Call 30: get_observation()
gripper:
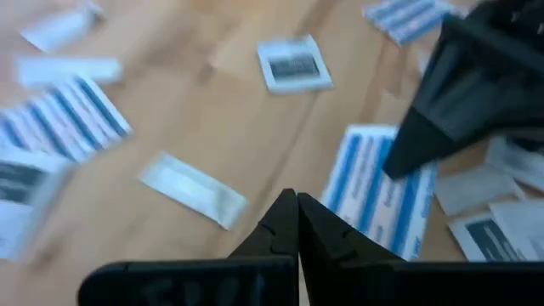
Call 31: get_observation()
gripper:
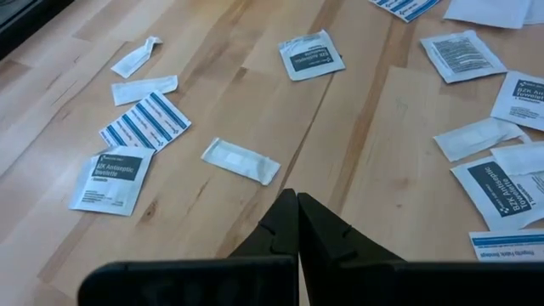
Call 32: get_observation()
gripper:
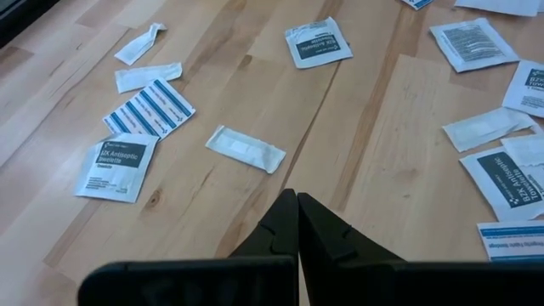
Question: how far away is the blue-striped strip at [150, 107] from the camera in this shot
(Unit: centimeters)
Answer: about 23.9 centimeters

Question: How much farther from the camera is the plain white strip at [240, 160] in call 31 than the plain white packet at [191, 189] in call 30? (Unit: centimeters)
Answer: 5.4 centimeters

